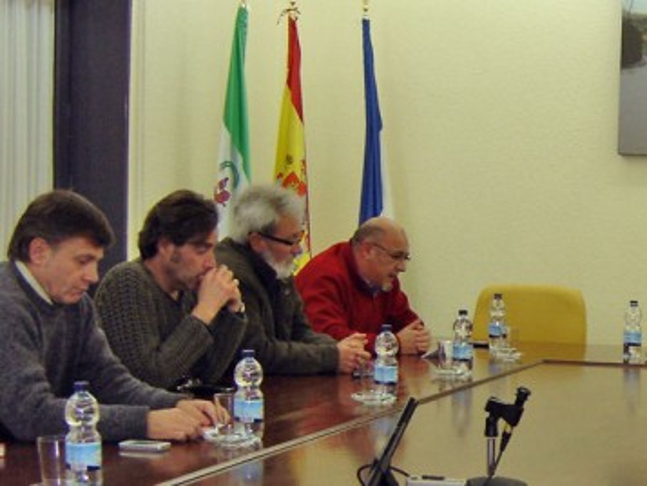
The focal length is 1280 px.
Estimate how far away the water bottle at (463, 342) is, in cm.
413.3
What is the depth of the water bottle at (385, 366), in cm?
359.9
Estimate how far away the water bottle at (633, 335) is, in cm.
475.8
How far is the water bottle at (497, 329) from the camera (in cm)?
488.1
